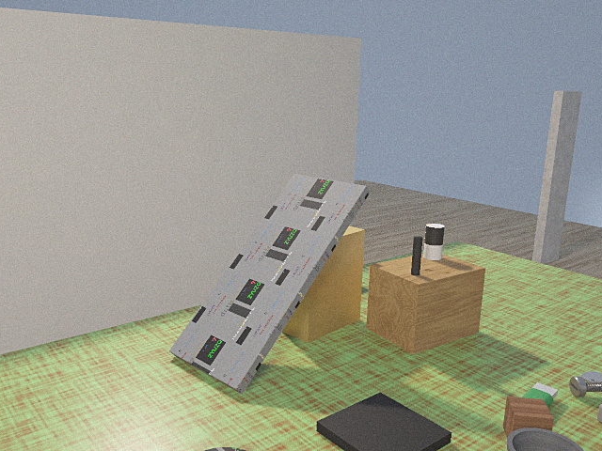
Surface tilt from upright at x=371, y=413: 90°
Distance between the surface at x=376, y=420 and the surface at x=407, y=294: 0.172 meters
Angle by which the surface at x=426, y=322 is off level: 90°
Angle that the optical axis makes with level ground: 14°
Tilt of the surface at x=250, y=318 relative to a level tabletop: 42°
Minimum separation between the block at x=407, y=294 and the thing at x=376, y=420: 0.109 meters
